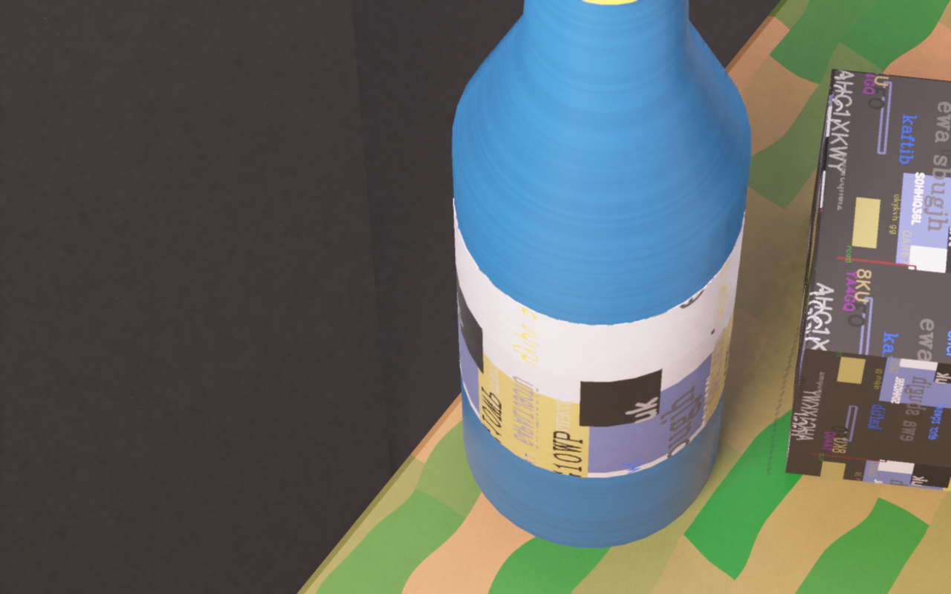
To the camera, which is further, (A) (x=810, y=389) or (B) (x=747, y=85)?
(B) (x=747, y=85)

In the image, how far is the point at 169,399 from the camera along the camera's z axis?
140.2 cm

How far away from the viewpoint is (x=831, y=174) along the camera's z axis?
2.614ft

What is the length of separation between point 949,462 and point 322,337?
28.25 inches

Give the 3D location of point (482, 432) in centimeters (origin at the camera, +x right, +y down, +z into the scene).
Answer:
(0.2, 3.0, 80.5)

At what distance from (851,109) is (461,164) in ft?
0.412

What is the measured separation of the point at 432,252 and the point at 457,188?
1.065m

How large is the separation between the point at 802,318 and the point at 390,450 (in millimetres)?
911

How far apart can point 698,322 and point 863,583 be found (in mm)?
110

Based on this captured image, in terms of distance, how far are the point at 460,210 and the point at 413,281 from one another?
3.454 feet

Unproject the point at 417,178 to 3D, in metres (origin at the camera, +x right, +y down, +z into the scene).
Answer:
(-0.029, -0.059, 1.806)

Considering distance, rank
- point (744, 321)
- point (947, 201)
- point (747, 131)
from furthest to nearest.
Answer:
point (744, 321) → point (947, 201) → point (747, 131)

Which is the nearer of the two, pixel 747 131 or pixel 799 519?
pixel 747 131

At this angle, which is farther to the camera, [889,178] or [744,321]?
[744,321]

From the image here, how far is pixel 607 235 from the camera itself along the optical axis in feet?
2.297

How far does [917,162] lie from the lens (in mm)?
798

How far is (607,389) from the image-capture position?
2.474ft

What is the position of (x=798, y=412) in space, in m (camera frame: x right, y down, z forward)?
(0.072, 0.026, 0.807)

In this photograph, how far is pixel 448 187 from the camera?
1.804 meters

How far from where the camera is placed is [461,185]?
2.349ft

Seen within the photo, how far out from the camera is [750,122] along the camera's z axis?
2.889 feet

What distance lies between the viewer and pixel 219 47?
49.27 inches

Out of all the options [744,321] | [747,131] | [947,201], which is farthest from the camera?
[744,321]
